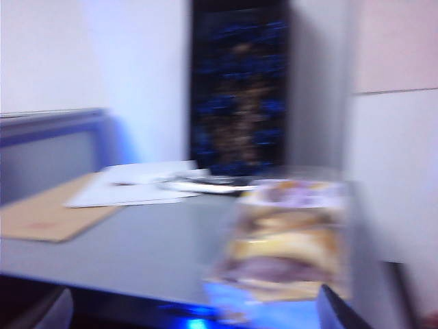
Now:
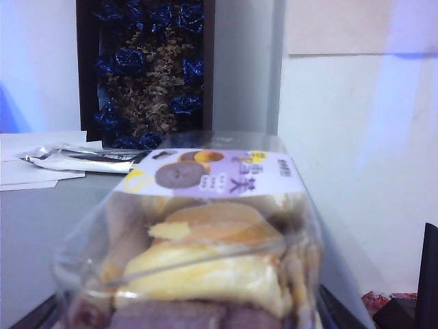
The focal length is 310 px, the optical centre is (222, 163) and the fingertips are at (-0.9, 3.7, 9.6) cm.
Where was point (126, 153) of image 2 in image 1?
[223, 178]
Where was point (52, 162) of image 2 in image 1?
[174, 185]
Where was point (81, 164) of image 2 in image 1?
[195, 187]
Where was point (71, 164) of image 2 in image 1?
[188, 186]
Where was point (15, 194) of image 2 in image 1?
[155, 206]
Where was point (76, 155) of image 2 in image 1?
[189, 180]
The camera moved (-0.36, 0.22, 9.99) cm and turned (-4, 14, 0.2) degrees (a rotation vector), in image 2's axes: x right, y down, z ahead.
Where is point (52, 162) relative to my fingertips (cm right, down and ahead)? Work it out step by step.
In image 1: (174, 185)
Lens distortion: small
Without the rotation = (174, 185) rotated by (4, -14, -0.2) degrees = (92, 164)
Disparity in x = 92 − 52 = 40 px
Pixels from centre = 92 − 222 = -130 px
Depth = (focal length × move right − pixels from centre × move ahead) ÷ disparity = (310 × (-0.36) − (-130) × 9.99) ÷ 40 = (-111.6 − (-1298.7)) ÷ 40 = 1187.1 ÷ 40 = 29.7 cm
Right of the camera = (x − centre x) × depth ÷ focal length = (52 − 222) × 29.7 ÷ 310 = -16.3 cm
Down from the camera = (y − centre y) × depth ÷ focal length = (162 − 163) × 29.7 ÷ 310 = -0.1 cm
Offset = (right, down, depth) − fingertips = (-16.3, -0.1, 29.7) − (-0.9, 3.7, 9.6) = (-15.4, -3.8, 20.1) cm
Between the fingers? no
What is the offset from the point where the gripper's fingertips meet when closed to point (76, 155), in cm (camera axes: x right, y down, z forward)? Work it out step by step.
In image 1: (189, 180)
Lens distortion: small
Without the rotation = (189, 180) rotated by (4, -14, -0.2) degrees = (109, 159)
Disparity in x = 109 − 76 = 33 px
Pixels from centre = 109 − 222 = -113 px
Depth = (focal length × move right − pixels from centre × move ahead) ÷ disparity = (310 × (-0.36) − (-113) × 9.99) ÷ 33 = (-111.6 − (-1128.87)) ÷ 33 = 1017.27 ÷ 33 = 30.8 cm
Right of the camera ≈ -14.4 cm
Down from the camera ≈ -0.7 cm
Offset = (right, down, depth) − fingertips = (-14.4, -0.7, 30.8) − (-0.9, 3.7, 9.6) = (-13.5, -4.4, 21.2) cm
Between the fingers? no
